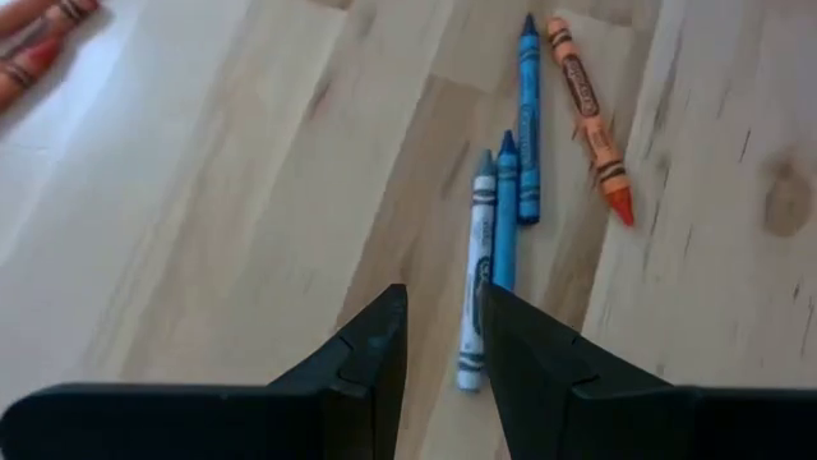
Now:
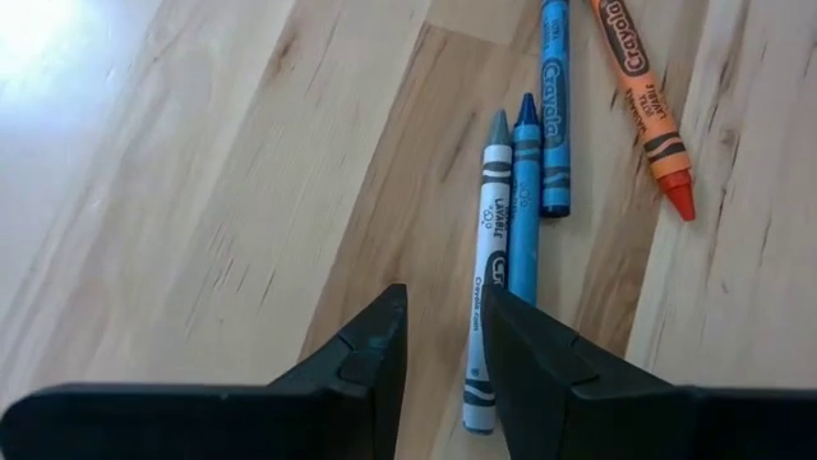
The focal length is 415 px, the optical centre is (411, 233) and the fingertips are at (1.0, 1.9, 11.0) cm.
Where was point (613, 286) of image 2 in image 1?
[573, 277]
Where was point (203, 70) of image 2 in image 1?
[257, 111]
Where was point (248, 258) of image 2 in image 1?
[292, 260]
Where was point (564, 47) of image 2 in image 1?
[536, 95]
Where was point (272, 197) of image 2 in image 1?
[311, 211]
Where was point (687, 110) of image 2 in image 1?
[630, 142]
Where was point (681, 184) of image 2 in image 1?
[623, 199]
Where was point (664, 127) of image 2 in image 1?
[610, 156]
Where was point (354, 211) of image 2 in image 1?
[374, 222]
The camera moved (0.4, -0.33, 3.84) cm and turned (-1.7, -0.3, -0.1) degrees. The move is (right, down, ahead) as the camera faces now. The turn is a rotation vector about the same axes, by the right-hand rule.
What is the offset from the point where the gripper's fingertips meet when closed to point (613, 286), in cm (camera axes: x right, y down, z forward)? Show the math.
Same point in image 1: (573, 277)
Lens distortion: small
Corrected for the turn = (573, 277) rotated by (1.7, 0.3, 0.1) degrees = (575, 265)
Shift in x = 575 − 613 = -38 px
Pixels from centre = 575 − 411 = 164 px
Depth = (focal length × move right − pixels from centre × move ahead) ÷ shift = (415 × 0.4 − 164 × 3.84) ÷ (-38) = (166 − 629.76) ÷ (-38) = -463.76 ÷ (-38) = 12.2 cm
Right of the camera = (x − centre x) × depth ÷ focal length = (613 − 411) × 12.2 ÷ 415 = 5.9 cm
Down from the camera = (y − centre y) × depth ÷ focal length = (286 − 233) × 12.2 ÷ 415 = 1.6 cm
From the fingertips = (right, down, depth) − fingertips = (5.9, 1.6, 12.2) − (1.0, 1.9, 11.0) = (4.9, -0.3, 1.2) cm
Is that point where the fingertips would close? maybe
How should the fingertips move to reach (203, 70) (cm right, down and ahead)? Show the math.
Same point in image 1: (257, 111)
Lens distortion: small
Corrected for the turn = (257, 111) rotated by (1.7, 0.3, 0.1) degrees = (258, 97)
Shift in x = 258 − 203 = 55 px
Pixels from centre = 258 − 411 = -153 px
Depth = (focal length × move right − pixels from centre × move ahead) ÷ shift = (415 × 0.4 − (-153) × 3.84) ÷ 55 = (166 − (-587.52)) ÷ 55 = 753.52 ÷ 55 = 13.7 cm
Right of the camera = (x − centre x) × depth ÷ focal length = (203 − 411) × 13.7 ÷ 415 = -6.9 cm
Down from the camera = (y − centre y) × depth ÷ focal length = (70 − 233) × 13.7 ÷ 415 = -5.4 cm
From the fingertips = (right, down, depth) − fingertips = (-6.9, -5.4, 13.7) − (1.0, 1.9, 11.0) = (-7.9, -7.3, 2.7) cm
Is that point where the fingertips would close? no
